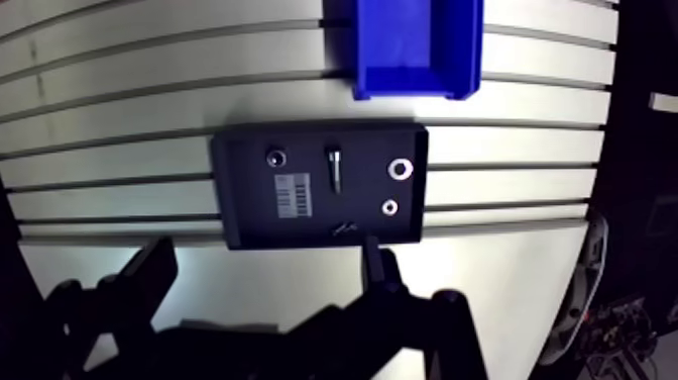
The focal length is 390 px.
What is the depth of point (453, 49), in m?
0.32
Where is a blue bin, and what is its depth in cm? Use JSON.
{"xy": [420, 34], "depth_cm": 34.0}
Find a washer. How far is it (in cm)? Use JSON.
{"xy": [401, 161], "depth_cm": 39.0}
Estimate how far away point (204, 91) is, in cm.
36.0
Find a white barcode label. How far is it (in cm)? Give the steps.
Location: (293, 184)
Edge pixels: (276, 197), (310, 194)
Apparent size = √((310 − 276)² + (197 − 194)²) = 34 px
Real size ≈ 3.5 cm
Distance from the camera = focal length × real size / apparent size = 390 × 3.5 / 34 = 40.1 cm
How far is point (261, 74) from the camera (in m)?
0.36
